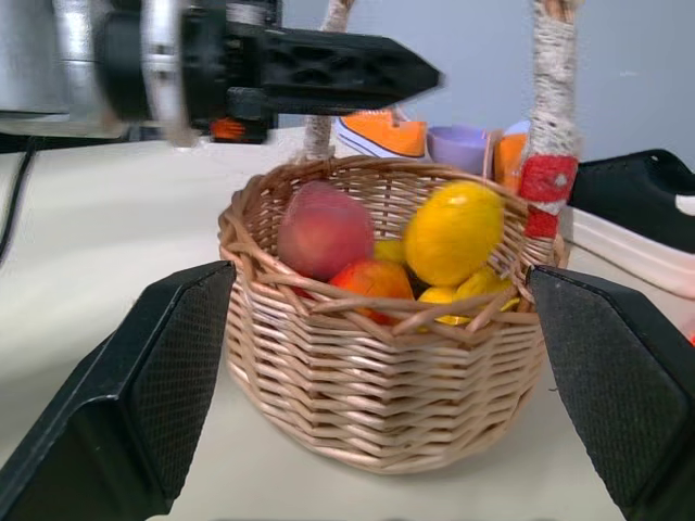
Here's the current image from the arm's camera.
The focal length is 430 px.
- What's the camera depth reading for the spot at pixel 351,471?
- Around 208 mm.
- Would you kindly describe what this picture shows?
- A wicker basket holding red, orange and yellow fruit-like items stands on a pale surface between two dark gripper fingers, with another robotic gripper above it and shoes and a purple container behind it.
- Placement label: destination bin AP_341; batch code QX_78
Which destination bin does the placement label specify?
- AP_341
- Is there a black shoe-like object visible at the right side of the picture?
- Yes, a black shoe-like object is visible at the right side.
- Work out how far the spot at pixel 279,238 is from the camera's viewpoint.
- Around 267 mm.
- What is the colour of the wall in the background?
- Light blue-grey
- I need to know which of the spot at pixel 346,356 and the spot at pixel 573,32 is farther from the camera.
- The spot at pixel 346,356.
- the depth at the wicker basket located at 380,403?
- Around 185 mm.
